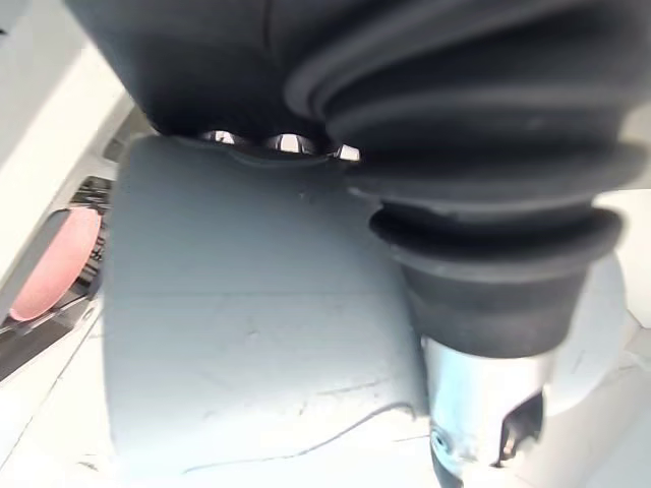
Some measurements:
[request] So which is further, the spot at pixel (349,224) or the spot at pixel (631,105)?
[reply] the spot at pixel (349,224)
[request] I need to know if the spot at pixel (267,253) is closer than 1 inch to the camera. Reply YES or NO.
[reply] NO
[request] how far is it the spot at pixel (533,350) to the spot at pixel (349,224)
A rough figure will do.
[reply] around 2 inches
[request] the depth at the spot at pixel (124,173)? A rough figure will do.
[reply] around 3 inches
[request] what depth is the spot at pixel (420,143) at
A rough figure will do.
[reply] around 2 inches
